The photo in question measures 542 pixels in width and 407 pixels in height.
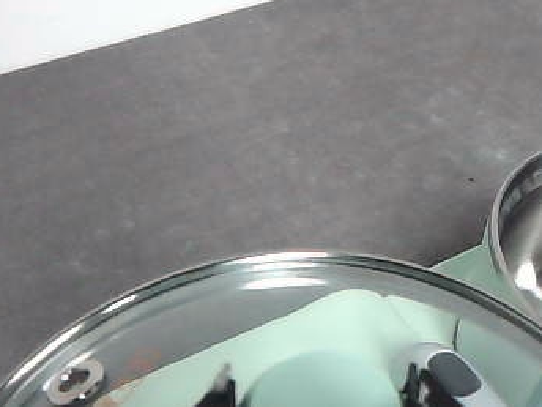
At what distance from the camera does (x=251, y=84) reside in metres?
0.62

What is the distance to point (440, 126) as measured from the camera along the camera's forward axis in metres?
0.58

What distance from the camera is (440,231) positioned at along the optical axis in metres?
0.51

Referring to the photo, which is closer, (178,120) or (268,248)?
(268,248)

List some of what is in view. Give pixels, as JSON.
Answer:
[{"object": "glass lid", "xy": [125, 369]}]

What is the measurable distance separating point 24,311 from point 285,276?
319 mm

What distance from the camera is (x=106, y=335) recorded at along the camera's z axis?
178mm

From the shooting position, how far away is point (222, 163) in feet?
1.82

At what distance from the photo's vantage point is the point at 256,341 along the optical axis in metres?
0.18

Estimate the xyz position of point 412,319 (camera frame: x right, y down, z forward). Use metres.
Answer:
(0.036, 0.030, 0.179)

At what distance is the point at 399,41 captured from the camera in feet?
2.17

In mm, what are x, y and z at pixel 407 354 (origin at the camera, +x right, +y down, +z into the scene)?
(33, 37, 172)

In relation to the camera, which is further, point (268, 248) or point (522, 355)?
point (268, 248)

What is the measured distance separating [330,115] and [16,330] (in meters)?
0.29

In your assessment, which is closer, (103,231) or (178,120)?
(103,231)

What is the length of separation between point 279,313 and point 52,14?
0.51 metres

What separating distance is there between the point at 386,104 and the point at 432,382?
1.668 feet

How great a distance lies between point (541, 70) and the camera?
0.63 m
